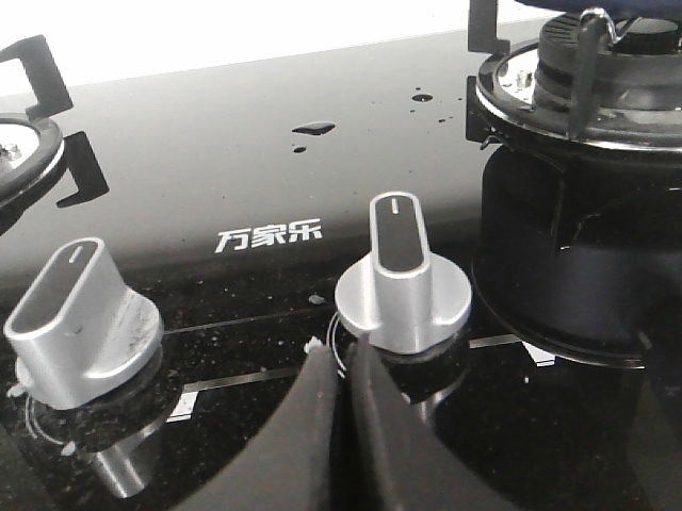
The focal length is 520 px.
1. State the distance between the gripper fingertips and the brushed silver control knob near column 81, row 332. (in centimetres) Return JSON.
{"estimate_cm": 8}
